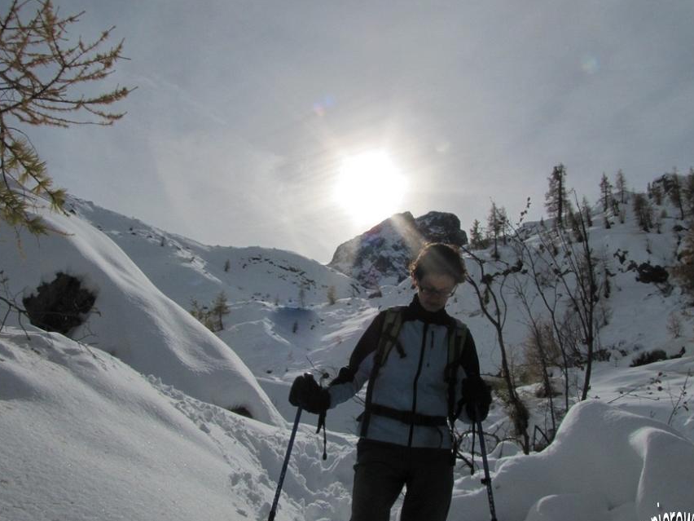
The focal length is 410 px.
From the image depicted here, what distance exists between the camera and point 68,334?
8.41 m

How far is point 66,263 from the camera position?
823cm

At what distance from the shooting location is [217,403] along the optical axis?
7677 millimetres

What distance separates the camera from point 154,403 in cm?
385

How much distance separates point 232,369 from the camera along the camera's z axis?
8643 millimetres

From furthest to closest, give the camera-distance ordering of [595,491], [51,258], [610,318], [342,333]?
[342,333] > [610,318] > [51,258] > [595,491]

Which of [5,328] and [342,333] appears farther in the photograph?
[342,333]

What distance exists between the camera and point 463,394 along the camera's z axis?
8.05 ft

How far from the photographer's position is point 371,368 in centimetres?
260

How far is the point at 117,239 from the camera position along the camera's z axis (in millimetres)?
79396

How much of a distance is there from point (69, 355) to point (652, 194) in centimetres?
8439

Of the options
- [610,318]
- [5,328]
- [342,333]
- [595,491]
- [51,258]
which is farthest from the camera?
[342,333]

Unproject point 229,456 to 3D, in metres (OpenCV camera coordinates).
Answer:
(-1.20, 2.01, 4.10)

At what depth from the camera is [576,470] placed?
10.7 feet

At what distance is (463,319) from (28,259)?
30559 millimetres

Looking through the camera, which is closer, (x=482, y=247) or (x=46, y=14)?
(x=46, y=14)

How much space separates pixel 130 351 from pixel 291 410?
44.1 ft

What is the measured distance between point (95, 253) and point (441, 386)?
9.07 meters

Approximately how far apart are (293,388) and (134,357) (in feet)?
21.1

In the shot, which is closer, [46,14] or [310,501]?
[46,14]

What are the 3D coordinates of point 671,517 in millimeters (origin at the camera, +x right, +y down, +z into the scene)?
(1875, 1485, 2344)

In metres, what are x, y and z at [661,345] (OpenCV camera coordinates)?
(18.36, 4.98, 23.84)

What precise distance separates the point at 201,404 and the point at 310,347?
31.9 m
